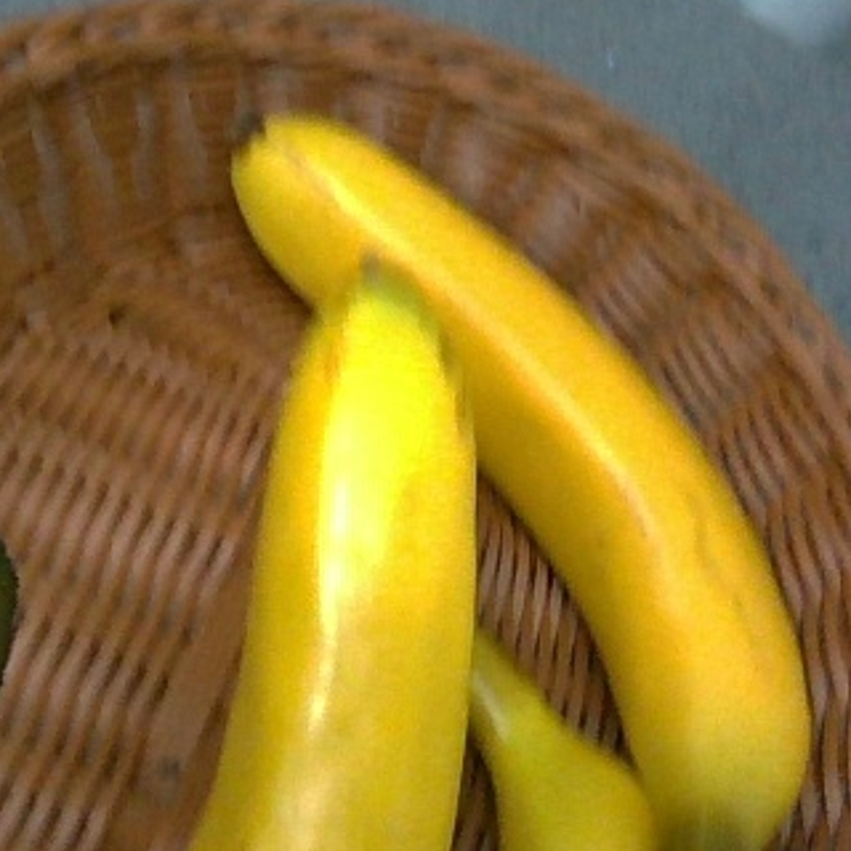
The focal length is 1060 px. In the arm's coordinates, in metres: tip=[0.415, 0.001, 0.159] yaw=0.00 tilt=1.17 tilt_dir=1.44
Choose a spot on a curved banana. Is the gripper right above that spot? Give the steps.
Curved banana: pixel (575, 823)
Going straight down, the gripper lands at: (228, 733)
Error right in the picture ≈ 0.077 m
Error up in the picture ≈ -0.002 m
Picture right, in the arm's axes = (cos(yaw), sin(yaw)) = (cos(0.00), sin(0.00)) = (1.000, 0.000)
Picture up, in the arm's axes = (-sin(yaw), cos(yaw)) = (0.000, 1.000)
Move = error right · picture right + error up · picture up = 0.077 · (1.000, 0.000) + (-0.002) · (0.000, 1.000) = (0.077, -0.002) m
Goal = tip + move = (0.415, 0.001) + (0.077, -0.002) = (0.492, -0.001) m
Length of the move = √(0.077² + (-0.002)²) = 0.077 m
Lined up (within 0.02 m)? 0.077 ≥ 0.02, so no
